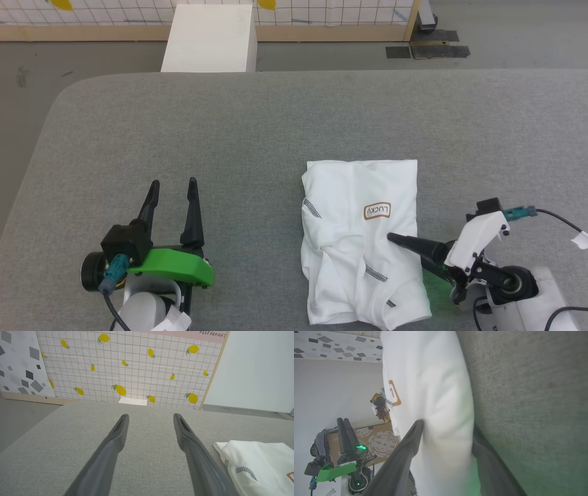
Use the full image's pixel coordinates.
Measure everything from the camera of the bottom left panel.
What is the distance between the camera and pixel x=267, y=435? Roughly 32.0 centimetres from the viewpoint.
Compute the depth of pixel x=92, y=395 in camera coordinates. Its depth is about 95.6 centimetres.
camera to pixel x=201, y=348 distance pls About 74.6 centimetres from the camera.
Judge whether pixel x=242, y=483 lies more than 10 centimetres away from the camera. yes
Less than 40 centimetres from the camera: is that where pixel x=80, y=456 is? yes
In the actual world, pixel x=267, y=435 is how far from pixel x=92, y=395? About 106.3 centimetres apart.
